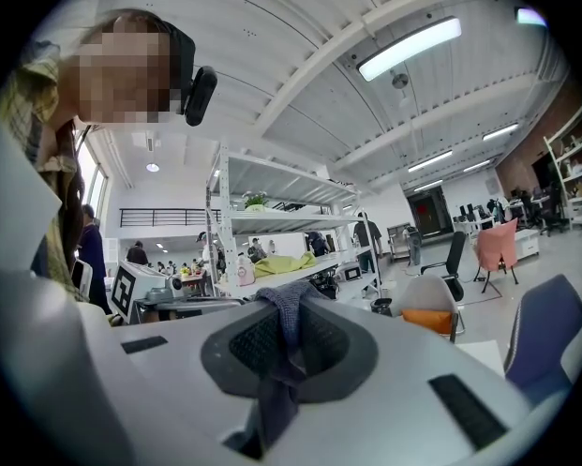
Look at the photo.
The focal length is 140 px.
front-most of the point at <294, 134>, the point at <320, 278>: point at <320, 278>
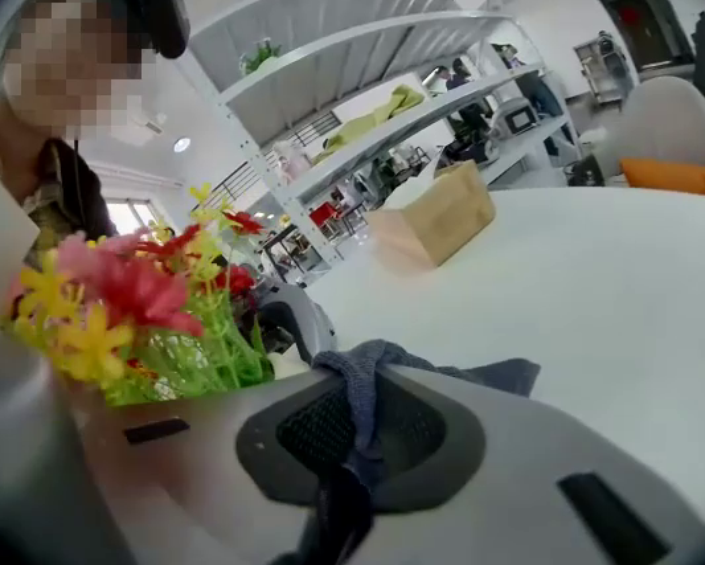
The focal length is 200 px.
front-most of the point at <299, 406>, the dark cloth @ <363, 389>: point at <299, 406>
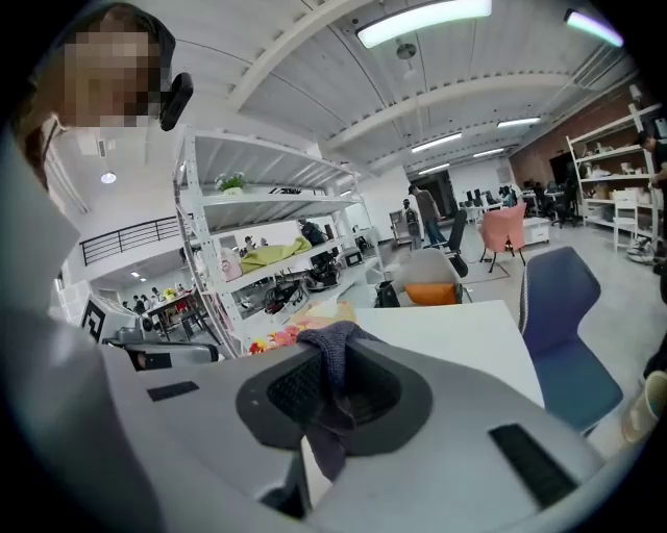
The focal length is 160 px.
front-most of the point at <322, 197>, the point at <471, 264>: point at <322, 197>
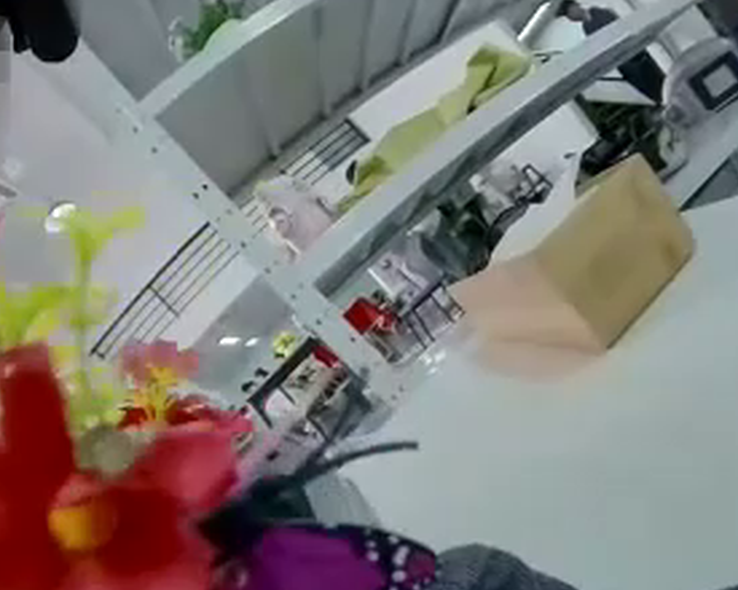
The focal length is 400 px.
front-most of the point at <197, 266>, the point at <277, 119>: point at <277, 119>
